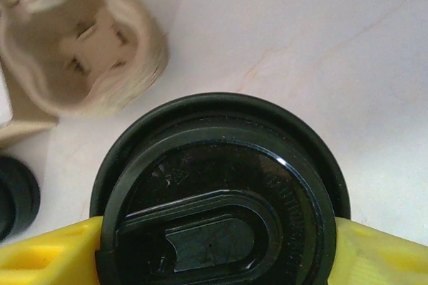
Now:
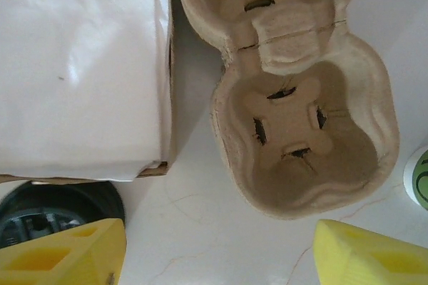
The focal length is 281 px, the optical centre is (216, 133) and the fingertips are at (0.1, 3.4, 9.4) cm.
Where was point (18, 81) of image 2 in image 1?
out of view
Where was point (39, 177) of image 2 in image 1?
out of view
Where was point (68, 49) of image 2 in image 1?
out of view
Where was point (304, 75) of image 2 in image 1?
[91, 7]
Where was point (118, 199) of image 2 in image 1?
[28, 173]
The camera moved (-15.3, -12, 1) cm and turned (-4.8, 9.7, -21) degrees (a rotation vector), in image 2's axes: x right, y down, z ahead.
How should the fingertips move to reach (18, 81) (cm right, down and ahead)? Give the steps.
In image 1: out of view, so can't triangulate
Depth by eye ≈ 20.6 cm
Right of the camera = (x − centre x) × depth ÷ focal length = (18 − 216) × 20.6 ÷ 281 = -14.5 cm
Down from the camera = (y − centre y) × depth ÷ focal length = (81 − 133) × 20.6 ÷ 281 = -3.8 cm
From the fingertips = (right, down, depth) − fingertips = (-14.5, -3.8, 20.6) − (0.1, 3.4, 9.4) = (-14.6, -7.2, 11.2) cm
If I closed now, would that point be between the fingertips? no
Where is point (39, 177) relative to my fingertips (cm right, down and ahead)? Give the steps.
In image 1: out of view, so can't triangulate
Depth by eye ≈ 19.4 cm
Right of the camera = (x − centre x) × depth ÷ focal length = (39 − 216) × 19.4 ÷ 281 = -12.2 cm
Down from the camera = (y − centre y) × depth ÷ focal length = (177 − 133) × 19.4 ÷ 281 = 3.0 cm
From the fingertips = (right, down, depth) − fingertips = (-12.2, 3.0, 19.4) − (0.1, 3.4, 9.4) = (-12.3, -0.4, 10.0) cm
If I closed now, would that point be between the fingertips? no
